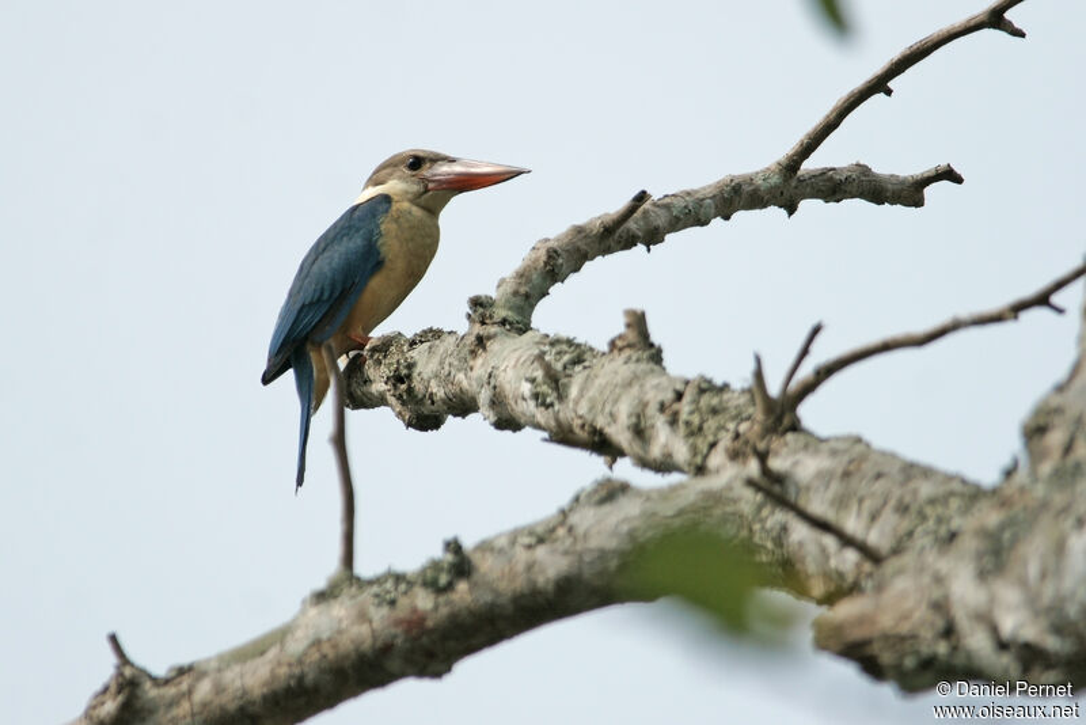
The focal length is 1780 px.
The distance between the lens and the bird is 5 ft.
